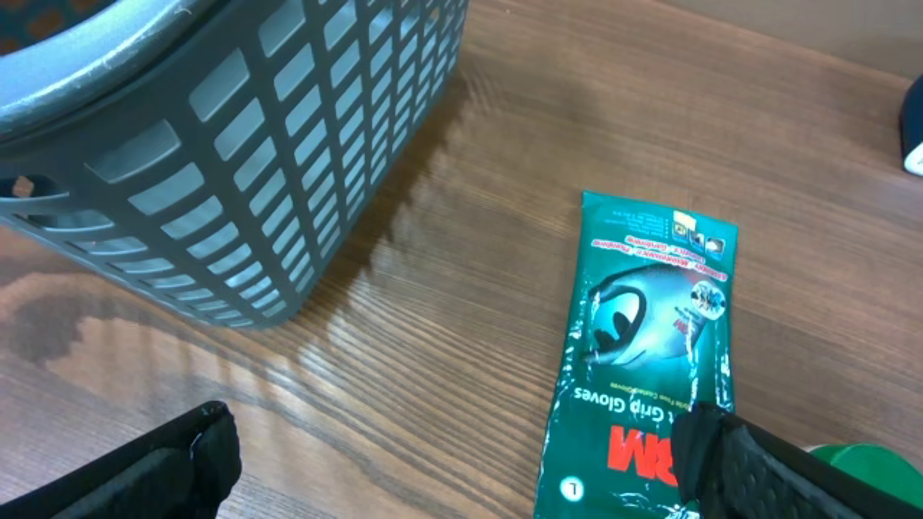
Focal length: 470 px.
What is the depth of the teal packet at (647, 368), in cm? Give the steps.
Physical size ~ 12.9 cm
Endpoints: (563, 355), (731, 382)
Size in pixels = sqrt((731 - 563)**2 + (382 - 355)**2) = 170 px
Distance = focal length * physical size / size in pixels = 470 * 12.9 / 170 = 35.7 cm
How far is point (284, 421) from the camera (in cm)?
33.6
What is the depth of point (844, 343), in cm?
38.8
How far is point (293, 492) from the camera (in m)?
0.32
